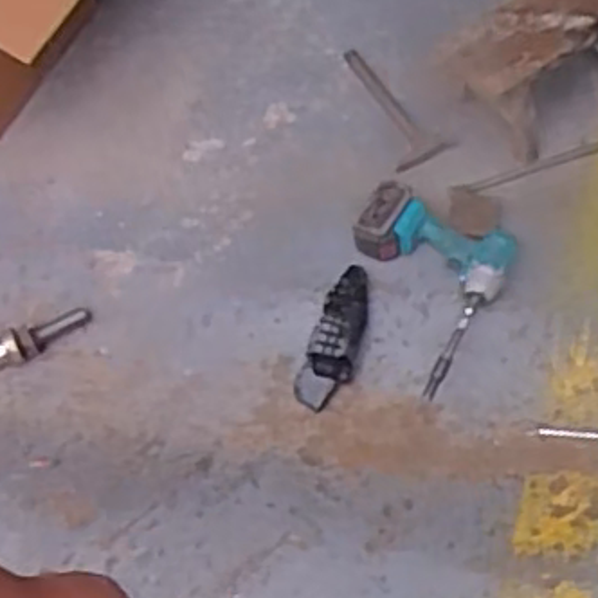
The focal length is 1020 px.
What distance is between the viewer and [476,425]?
1.55 m

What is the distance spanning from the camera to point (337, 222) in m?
1.74

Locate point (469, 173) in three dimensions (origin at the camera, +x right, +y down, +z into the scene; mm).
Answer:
(295, -216, 1767)

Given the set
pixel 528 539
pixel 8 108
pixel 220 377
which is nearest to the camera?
pixel 528 539

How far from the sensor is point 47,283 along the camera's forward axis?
176.6 centimetres

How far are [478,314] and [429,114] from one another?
390 millimetres

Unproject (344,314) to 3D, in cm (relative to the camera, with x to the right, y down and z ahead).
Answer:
(7.4, 2.5, 163.4)

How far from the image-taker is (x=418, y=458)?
1.53m

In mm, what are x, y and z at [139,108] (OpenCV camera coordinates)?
(-290, -346, 1892)

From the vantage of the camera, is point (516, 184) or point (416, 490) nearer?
point (416, 490)

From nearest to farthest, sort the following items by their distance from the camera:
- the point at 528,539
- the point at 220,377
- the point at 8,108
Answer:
the point at 528,539
the point at 220,377
the point at 8,108

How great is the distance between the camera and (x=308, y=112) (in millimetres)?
1867

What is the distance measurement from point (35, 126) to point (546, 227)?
944 millimetres

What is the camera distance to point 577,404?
1.56 metres

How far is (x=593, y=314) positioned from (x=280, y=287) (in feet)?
1.67

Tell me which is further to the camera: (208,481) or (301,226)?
(301,226)

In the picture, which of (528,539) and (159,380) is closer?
(528,539)

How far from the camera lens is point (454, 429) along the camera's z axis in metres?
1.56

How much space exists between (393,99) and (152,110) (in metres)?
0.44

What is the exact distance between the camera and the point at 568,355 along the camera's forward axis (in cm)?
158.7

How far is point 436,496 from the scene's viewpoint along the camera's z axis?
148.7 centimetres

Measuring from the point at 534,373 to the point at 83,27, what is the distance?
44.09 inches

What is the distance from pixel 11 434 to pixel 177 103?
2.202 ft
